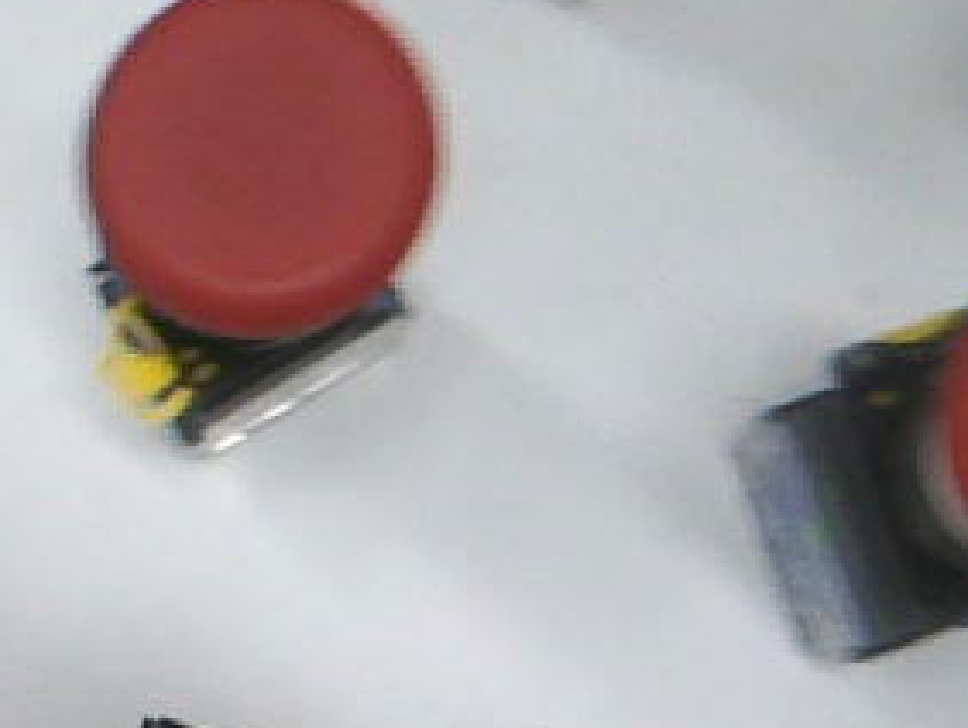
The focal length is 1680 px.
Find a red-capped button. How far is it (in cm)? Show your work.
Pixel: (259, 139)
Opposite edges: (90, 159), (434, 159)
Size in the image = 434 - 90 = 344 px
Real size: about 3.5 cm
Depth = focal length * real size / size in the image = 1680 * 3.5 / 344 = 17.1 cm
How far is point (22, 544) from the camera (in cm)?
24.3
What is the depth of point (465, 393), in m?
0.247
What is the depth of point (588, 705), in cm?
24.2
